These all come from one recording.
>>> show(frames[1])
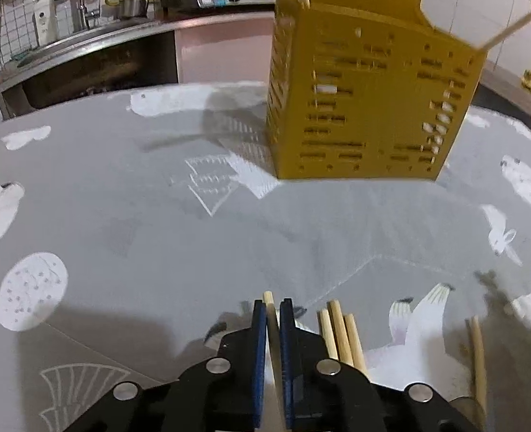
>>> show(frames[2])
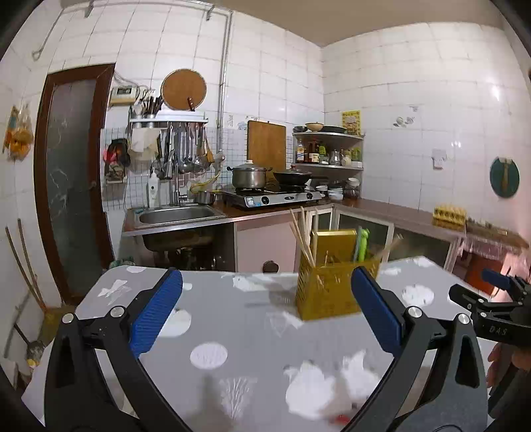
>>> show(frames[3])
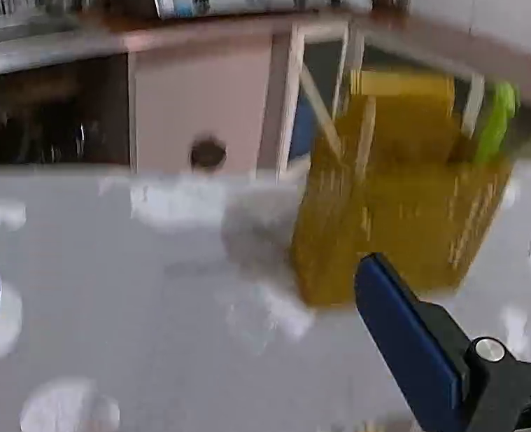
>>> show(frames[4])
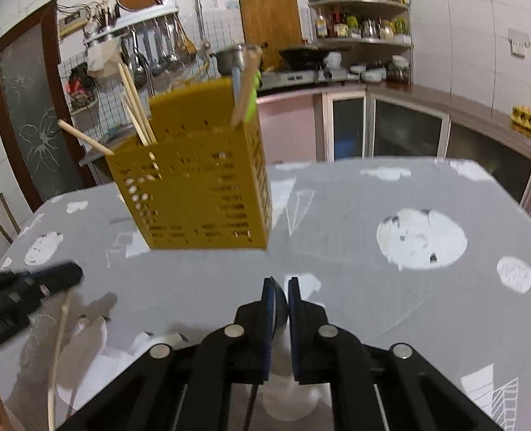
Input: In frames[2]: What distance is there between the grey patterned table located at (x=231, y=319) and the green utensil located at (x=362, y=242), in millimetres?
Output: 319 millimeters
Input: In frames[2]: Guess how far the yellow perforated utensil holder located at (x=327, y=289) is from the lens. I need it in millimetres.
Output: 353 millimeters
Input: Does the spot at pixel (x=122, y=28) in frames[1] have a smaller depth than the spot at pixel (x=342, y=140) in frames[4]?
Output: yes
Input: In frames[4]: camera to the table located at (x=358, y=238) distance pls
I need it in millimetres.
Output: 238 millimeters
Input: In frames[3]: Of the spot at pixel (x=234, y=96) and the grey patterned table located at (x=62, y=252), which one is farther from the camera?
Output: the spot at pixel (x=234, y=96)
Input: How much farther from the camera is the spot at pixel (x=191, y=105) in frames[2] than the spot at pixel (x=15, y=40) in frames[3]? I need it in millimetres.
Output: 533 millimeters
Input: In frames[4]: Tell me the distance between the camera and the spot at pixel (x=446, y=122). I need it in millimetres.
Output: 817 millimeters
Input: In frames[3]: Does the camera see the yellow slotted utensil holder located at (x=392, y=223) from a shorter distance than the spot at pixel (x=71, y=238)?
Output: yes
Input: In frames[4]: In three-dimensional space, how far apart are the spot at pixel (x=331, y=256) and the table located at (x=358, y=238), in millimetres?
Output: 37 millimeters
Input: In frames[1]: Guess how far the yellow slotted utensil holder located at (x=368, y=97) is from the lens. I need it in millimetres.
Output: 181 millimeters
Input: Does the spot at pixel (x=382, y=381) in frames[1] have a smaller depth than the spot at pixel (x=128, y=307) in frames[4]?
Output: yes
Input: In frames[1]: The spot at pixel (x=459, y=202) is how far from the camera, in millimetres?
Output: 220 millimeters
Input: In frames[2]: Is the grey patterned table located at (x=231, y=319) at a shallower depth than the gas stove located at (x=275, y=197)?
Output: yes
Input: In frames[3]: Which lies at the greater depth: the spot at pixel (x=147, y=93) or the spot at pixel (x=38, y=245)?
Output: the spot at pixel (x=147, y=93)
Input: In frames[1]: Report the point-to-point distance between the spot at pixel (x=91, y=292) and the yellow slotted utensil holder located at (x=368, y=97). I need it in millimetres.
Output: 211 millimeters
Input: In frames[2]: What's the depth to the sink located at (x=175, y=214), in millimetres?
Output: 1150 millimeters
